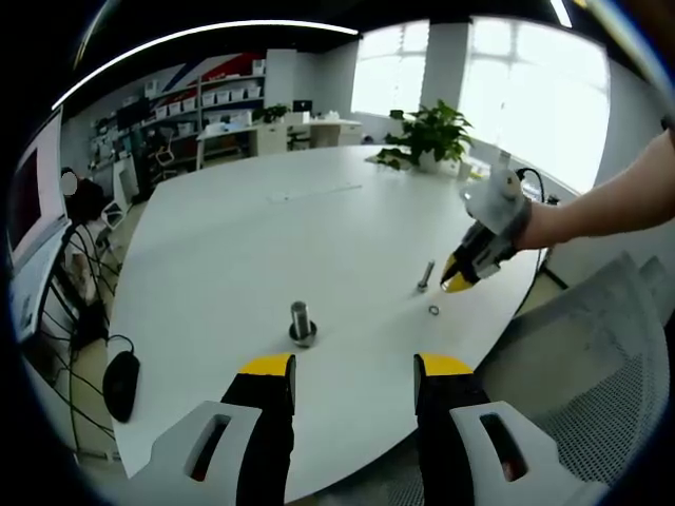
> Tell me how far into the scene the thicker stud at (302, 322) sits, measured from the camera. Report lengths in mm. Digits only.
245
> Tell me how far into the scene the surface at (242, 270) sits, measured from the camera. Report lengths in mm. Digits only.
368
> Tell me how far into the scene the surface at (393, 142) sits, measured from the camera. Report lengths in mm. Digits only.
893
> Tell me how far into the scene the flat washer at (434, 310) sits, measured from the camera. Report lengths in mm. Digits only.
335
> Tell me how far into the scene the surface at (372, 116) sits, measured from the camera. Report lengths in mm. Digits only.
3498
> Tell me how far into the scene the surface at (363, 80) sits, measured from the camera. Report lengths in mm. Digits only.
3313
